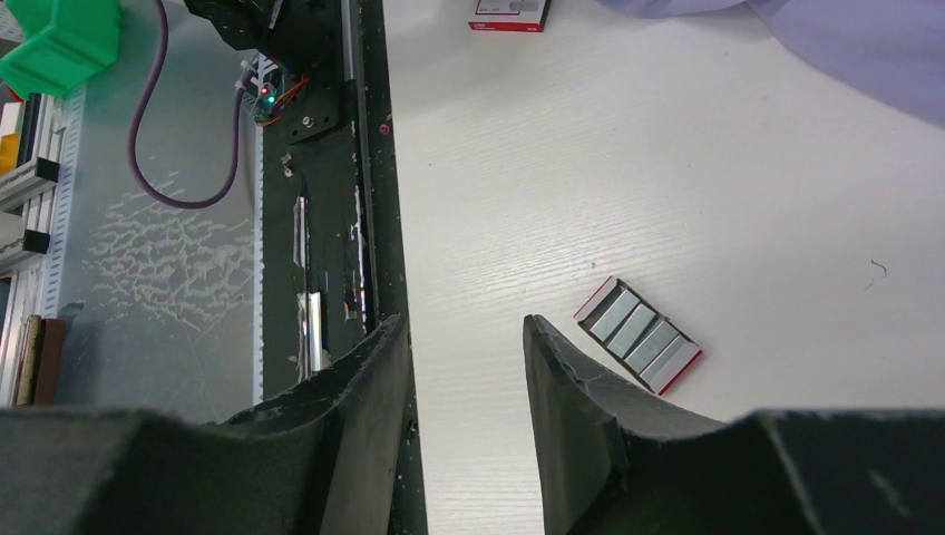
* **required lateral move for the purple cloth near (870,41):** Right
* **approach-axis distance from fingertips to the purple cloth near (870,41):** 19 centimeters
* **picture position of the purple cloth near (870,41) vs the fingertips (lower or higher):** Higher
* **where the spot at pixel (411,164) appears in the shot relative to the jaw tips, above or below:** Above
